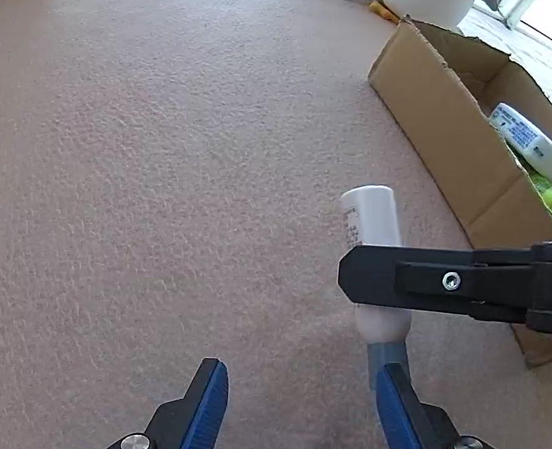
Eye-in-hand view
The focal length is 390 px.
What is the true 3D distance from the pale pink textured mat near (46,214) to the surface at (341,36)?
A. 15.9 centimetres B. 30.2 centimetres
B
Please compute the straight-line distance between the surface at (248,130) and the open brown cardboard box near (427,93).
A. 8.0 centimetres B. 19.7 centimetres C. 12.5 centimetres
C
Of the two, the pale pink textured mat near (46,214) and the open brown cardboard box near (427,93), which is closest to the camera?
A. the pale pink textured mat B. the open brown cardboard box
A
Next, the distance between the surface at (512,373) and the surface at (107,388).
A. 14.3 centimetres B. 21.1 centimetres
B
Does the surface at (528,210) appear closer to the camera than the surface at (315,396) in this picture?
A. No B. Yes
A
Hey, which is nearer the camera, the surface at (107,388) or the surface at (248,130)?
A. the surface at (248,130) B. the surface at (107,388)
B
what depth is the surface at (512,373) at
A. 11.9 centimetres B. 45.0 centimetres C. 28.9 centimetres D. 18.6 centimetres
D
